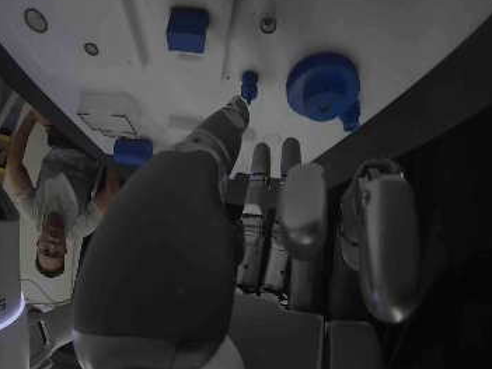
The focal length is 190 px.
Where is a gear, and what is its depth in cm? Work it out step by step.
Pixel: (321, 87)
Edges: (323, 52), (323, 121)
Span in pixels = 121 − 52 = 69 px
Actual span ≈ 4.6 cm
Distance from the camera = focal length × actual span / span in pixels = 190 × 4.6 / 69 = 12.7 cm
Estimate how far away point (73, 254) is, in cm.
120.2
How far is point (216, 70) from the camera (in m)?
0.136
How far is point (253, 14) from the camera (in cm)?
9.8
